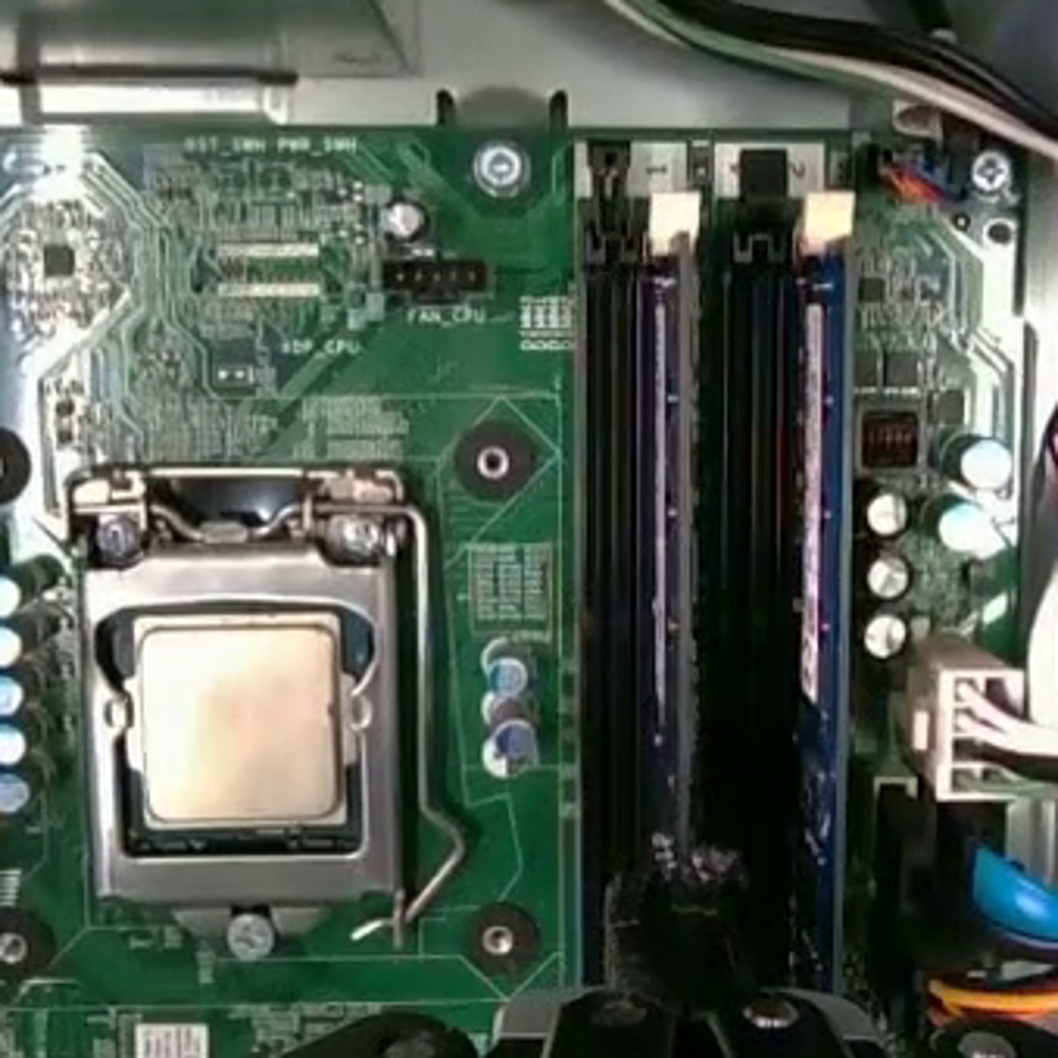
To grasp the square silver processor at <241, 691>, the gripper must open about 1.2 inches.
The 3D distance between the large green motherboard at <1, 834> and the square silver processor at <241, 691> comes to 1.8 inches.
